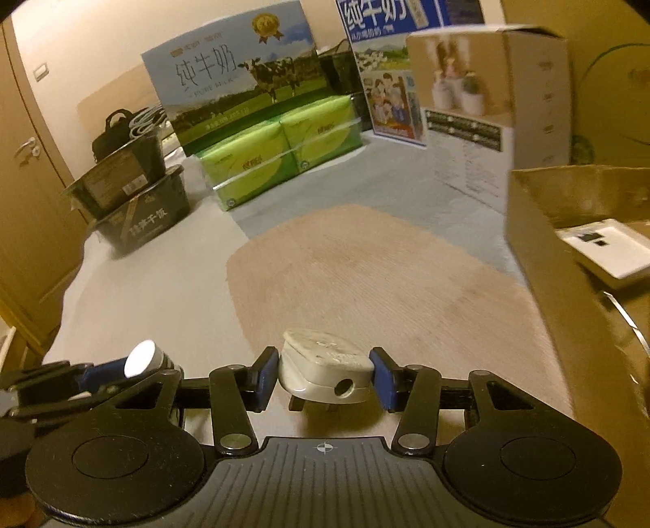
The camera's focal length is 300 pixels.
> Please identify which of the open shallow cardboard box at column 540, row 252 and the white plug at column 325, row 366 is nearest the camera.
The white plug, by the look of it.
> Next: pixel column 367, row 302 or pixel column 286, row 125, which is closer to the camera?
Pixel column 367, row 302 is nearer.
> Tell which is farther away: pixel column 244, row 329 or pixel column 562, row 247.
Pixel column 244, row 329, it's more distant.
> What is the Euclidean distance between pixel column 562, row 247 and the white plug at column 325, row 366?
I get 14.2 cm.
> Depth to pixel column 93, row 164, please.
It's roughly 112.5 cm from the lens.
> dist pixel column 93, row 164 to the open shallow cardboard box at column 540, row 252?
~172.5 cm
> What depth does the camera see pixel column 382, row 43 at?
The depth is 34.8 cm.
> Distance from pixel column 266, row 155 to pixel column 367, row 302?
Just about 29.9 cm.
